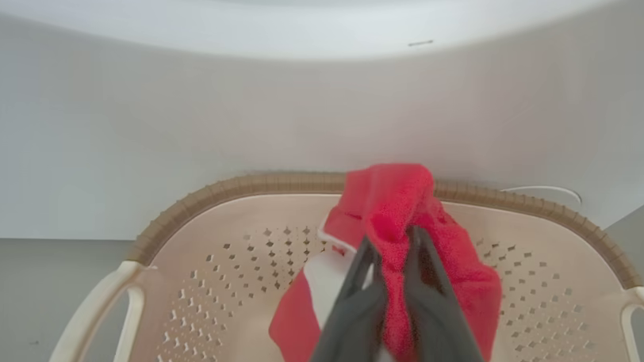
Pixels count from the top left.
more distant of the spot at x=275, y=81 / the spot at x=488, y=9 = spot at x=275, y=81
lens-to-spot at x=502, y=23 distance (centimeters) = 14.7
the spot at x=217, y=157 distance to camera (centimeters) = 24.0
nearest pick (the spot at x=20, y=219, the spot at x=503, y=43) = spot at x=503, y=43
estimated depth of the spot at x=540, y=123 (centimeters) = 19.9
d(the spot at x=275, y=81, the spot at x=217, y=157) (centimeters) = 7.5
